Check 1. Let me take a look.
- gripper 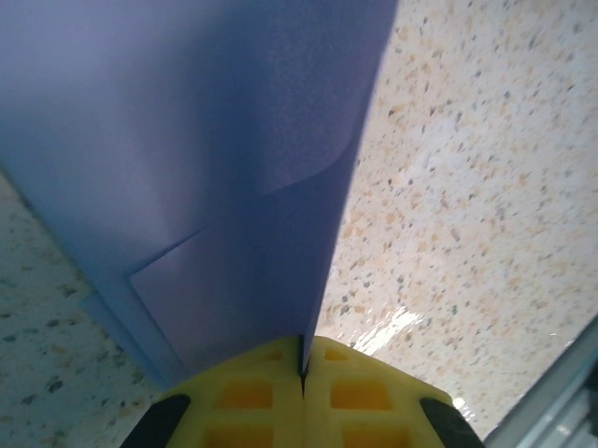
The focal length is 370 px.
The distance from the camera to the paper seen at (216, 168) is 0.082m.
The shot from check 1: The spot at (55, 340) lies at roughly 0.074m from the camera.
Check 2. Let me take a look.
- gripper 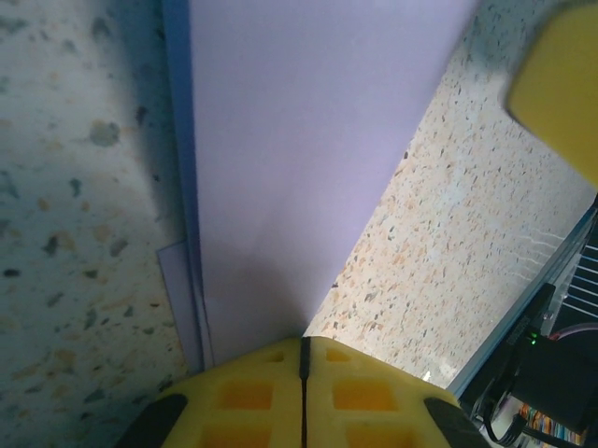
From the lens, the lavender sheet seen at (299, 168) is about 0.062m away.
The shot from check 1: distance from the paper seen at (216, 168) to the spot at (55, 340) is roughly 0.048m
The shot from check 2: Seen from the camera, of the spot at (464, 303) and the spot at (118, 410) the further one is the spot at (464, 303).
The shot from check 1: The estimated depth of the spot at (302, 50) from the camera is 0.087m.
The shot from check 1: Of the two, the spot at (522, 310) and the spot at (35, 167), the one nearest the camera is the spot at (35, 167).
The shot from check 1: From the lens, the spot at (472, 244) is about 0.135m away.
